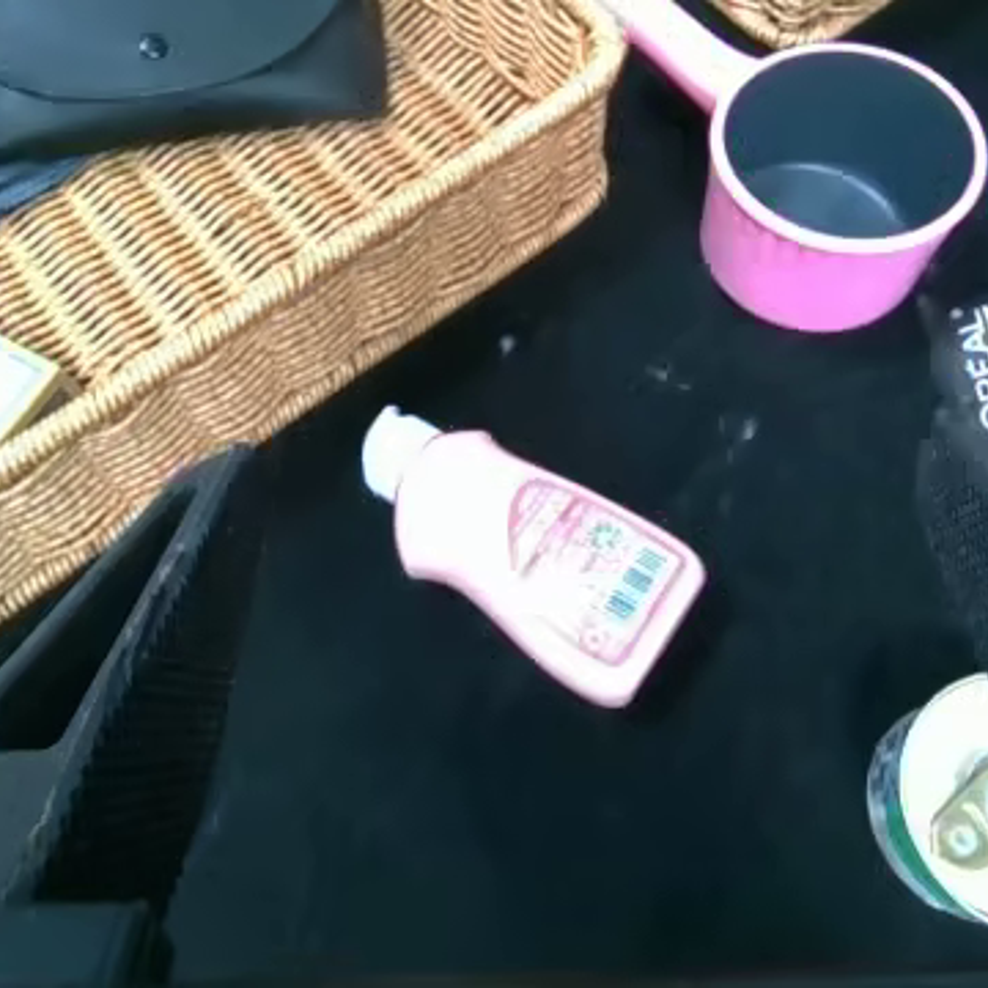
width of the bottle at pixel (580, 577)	0.046 m
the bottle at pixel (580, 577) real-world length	0.111 m
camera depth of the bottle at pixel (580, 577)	0.257 m
